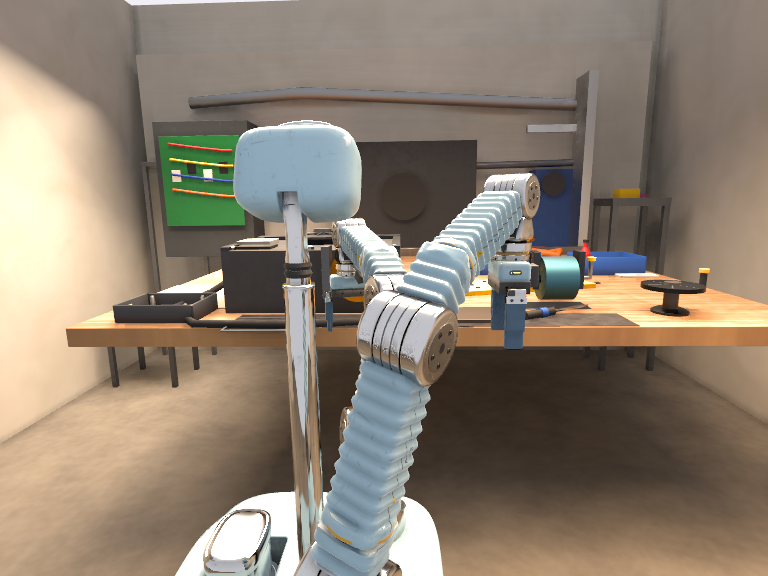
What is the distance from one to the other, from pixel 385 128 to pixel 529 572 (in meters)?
2.775

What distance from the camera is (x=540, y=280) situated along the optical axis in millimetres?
1558

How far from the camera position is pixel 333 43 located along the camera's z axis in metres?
3.336

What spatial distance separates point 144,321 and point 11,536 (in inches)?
38.43

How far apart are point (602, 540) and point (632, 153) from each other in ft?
8.771

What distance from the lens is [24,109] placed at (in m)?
2.383

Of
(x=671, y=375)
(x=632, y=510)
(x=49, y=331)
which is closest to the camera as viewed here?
(x=632, y=510)

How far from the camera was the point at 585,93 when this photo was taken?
2.921m

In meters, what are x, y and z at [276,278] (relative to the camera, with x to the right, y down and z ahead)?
(-0.361, -0.032, 1.517)

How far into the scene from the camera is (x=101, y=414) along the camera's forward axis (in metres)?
2.527

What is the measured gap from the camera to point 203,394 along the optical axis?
109.19 inches

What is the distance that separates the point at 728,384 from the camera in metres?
2.584

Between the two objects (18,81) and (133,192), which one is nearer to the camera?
(18,81)

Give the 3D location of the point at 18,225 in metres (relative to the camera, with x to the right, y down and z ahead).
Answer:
(-1.896, -0.324, 2.341)

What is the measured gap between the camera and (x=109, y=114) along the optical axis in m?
3.078

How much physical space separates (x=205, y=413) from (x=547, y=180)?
8.529ft

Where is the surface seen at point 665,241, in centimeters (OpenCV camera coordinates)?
(179.8, -29.7, 288.3)

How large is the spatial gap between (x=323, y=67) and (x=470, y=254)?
10.069 feet

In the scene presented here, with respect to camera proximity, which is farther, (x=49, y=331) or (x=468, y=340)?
(x=49, y=331)

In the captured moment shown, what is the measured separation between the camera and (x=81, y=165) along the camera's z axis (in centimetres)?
280.5

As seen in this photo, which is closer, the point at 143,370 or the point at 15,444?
the point at 15,444

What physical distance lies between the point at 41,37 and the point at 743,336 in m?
3.520

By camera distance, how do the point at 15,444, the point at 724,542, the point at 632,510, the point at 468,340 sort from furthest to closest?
the point at 15,444 > the point at 632,510 > the point at 724,542 > the point at 468,340
